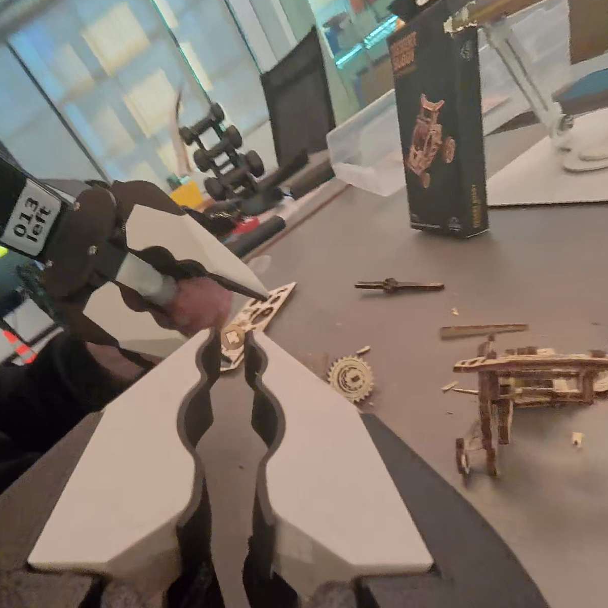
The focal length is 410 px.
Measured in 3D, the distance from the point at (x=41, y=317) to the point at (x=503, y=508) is 4.37m.
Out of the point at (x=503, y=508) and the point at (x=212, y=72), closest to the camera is the point at (x=503, y=508).
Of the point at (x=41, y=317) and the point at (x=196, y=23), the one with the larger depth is the point at (x=196, y=23).
